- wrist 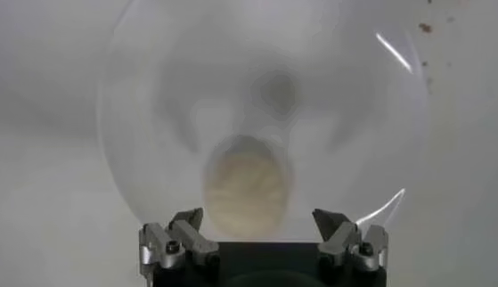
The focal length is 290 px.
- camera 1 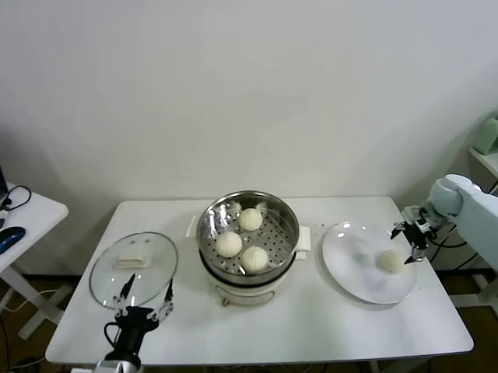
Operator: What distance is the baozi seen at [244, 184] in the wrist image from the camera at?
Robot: It's roughly 30 centimeters from the lens.
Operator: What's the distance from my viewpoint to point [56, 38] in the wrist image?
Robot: It's 27 centimeters away.
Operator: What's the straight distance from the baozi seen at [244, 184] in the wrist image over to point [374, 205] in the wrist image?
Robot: roughly 15 centimeters
